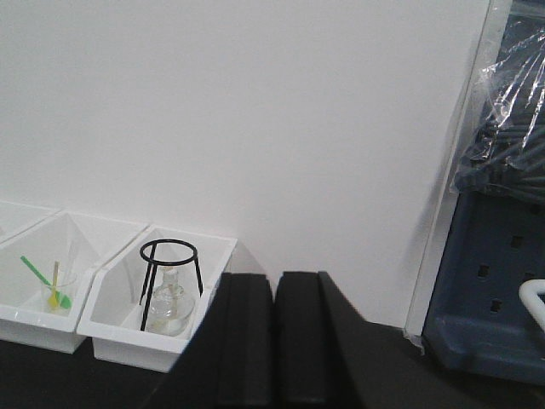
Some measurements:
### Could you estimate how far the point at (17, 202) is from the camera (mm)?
approximately 758 millimetres

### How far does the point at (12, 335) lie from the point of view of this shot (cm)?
approximately 57.3 centimetres

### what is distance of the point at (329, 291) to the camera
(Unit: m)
approximately 0.104 metres

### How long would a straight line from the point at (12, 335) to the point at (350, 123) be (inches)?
approximately 22.4 inches

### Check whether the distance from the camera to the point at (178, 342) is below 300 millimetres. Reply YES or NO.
NO

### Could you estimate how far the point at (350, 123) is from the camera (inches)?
approximately 26.0 inches

